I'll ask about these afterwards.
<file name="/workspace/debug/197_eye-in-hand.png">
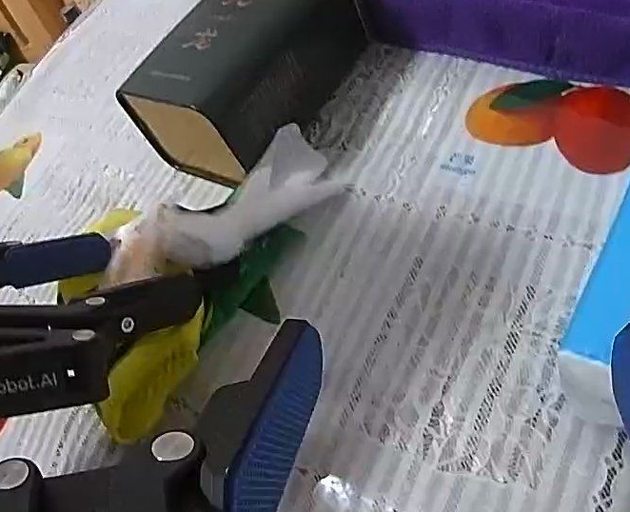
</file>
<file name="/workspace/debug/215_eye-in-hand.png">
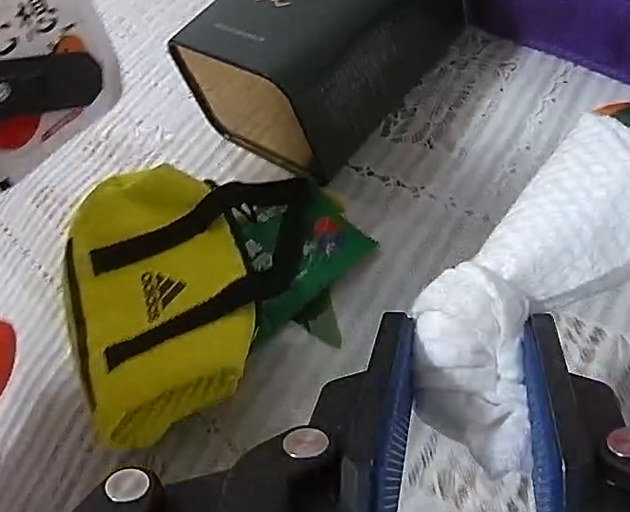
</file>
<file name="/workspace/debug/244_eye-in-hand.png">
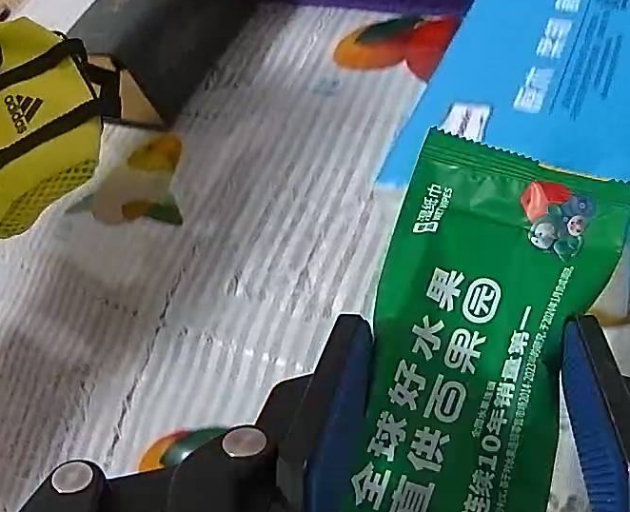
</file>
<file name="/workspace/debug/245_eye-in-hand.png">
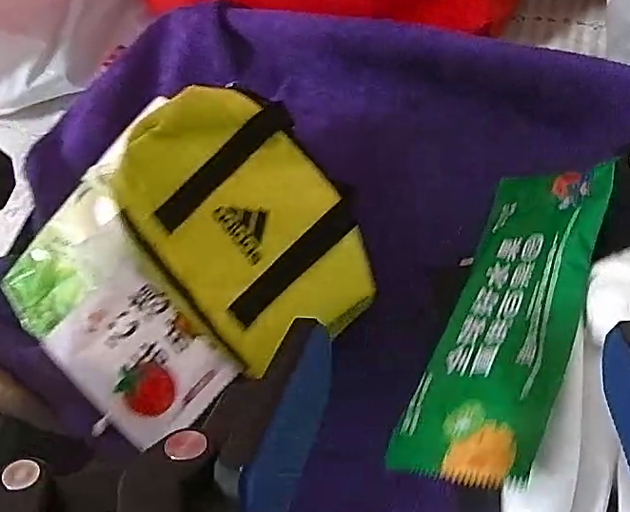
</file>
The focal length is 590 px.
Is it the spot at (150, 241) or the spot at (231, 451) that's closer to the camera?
The spot at (231, 451).
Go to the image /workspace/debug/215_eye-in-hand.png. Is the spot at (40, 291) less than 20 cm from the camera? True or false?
False.
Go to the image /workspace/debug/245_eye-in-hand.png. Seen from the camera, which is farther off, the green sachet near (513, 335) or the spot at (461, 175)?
The spot at (461, 175).
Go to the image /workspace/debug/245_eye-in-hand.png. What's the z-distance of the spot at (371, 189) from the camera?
Approx. 24.9 cm.
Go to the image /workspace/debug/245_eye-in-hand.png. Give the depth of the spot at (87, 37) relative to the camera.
Approx. 34.9 cm.
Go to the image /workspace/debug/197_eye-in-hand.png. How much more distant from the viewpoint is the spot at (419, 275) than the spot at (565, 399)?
Approx. 5.0 cm.
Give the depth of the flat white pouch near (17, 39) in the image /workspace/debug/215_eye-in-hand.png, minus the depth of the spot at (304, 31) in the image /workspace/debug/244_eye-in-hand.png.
-17.0 cm.
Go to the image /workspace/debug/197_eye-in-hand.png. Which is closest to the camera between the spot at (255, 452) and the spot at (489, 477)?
The spot at (255, 452).
